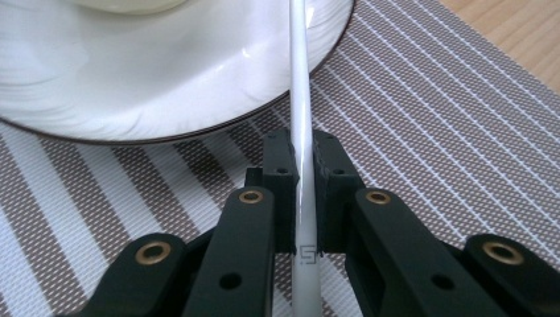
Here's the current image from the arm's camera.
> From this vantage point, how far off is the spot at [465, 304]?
Looks like 1.8 inches.
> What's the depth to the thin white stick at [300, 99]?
Roughly 4.1 inches from the viewpoint.
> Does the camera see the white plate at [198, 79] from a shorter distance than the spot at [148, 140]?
no
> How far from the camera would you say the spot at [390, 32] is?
It's 6.3 inches away.
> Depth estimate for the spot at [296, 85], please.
The camera is 4.2 inches from the spot at [296, 85].
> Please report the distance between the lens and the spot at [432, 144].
The camera is 5.3 inches from the spot at [432, 144].
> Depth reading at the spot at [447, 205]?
I'd say 4.9 inches.
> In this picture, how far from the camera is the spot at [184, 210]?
4.6 inches.
